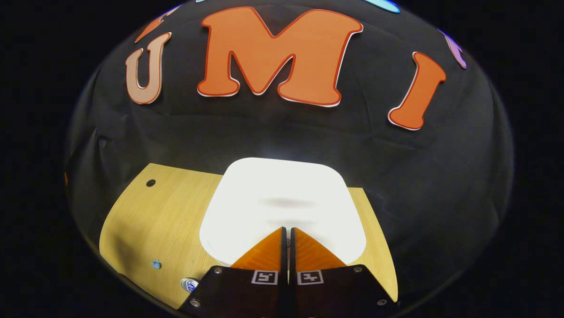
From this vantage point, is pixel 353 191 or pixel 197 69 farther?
pixel 353 191

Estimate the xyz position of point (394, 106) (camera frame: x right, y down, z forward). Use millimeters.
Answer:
(314, -175, 320)

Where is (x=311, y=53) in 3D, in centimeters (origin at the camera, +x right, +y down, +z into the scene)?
(6.1, -26.3, 25.2)

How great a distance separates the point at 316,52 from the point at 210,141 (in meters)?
0.426

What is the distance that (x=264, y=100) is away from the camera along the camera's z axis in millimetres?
350

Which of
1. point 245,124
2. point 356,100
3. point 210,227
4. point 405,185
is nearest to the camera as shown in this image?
point 210,227

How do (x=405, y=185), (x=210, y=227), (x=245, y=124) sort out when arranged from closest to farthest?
(x=210, y=227)
(x=245, y=124)
(x=405, y=185)

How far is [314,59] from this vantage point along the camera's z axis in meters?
0.263

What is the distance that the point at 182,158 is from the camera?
0.538m

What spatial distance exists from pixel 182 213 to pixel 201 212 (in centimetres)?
7.5

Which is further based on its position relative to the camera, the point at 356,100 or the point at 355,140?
the point at 355,140

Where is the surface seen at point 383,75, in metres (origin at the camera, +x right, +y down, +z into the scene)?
(0.252, -0.244, 0.265)

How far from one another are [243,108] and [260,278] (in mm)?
391

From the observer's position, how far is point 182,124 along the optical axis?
41.1cm

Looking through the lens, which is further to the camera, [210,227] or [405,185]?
[405,185]

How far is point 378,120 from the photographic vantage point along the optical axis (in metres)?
0.361

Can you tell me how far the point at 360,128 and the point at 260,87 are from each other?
296 mm

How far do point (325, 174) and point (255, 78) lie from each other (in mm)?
286

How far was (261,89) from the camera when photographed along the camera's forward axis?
32.7 centimetres

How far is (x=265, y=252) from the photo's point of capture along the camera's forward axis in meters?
0.095

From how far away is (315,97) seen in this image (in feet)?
1.104

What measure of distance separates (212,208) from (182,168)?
556 millimetres

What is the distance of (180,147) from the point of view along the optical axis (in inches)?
19.38
